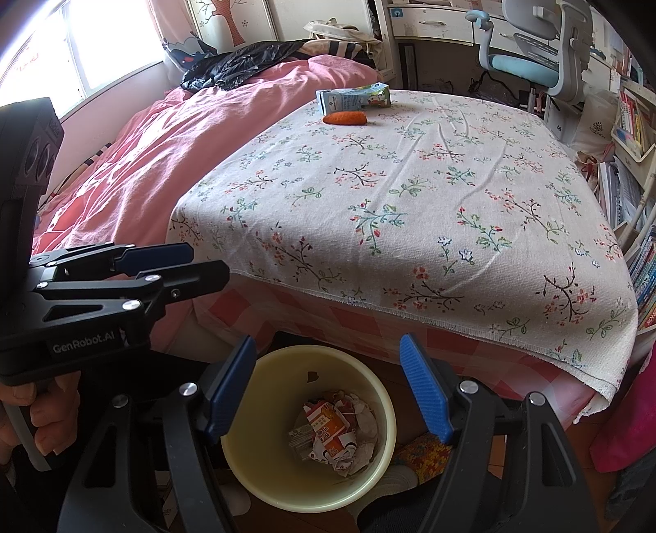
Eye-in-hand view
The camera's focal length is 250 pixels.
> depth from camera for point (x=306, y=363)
Looks like 34.4 cm.
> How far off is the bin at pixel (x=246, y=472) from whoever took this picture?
Its depth is about 23.0 cm.
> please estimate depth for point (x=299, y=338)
Looks like 47.9 cm.
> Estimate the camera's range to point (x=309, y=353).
That's 31.5 cm.
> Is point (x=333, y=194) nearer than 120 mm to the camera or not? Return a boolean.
false
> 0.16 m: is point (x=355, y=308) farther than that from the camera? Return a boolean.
true
